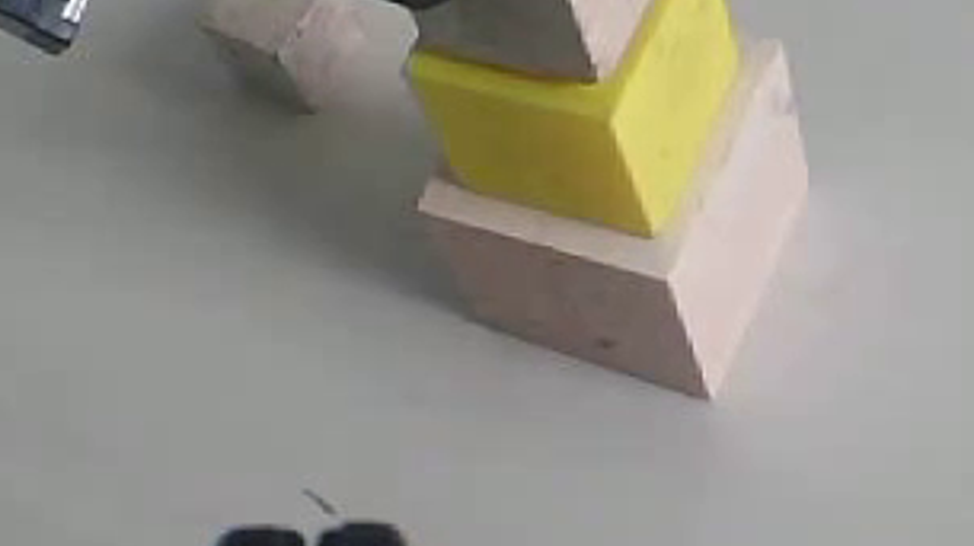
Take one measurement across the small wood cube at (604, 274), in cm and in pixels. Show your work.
True span ≈ 10.8 cm
Opposite edges: (488, 323), (807, 191)
Apparent span = √((807 - 488)² + (323 - 191)²) = 345 px
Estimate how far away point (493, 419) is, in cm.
50.4
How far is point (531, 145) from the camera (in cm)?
41.1
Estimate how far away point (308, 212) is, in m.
0.57
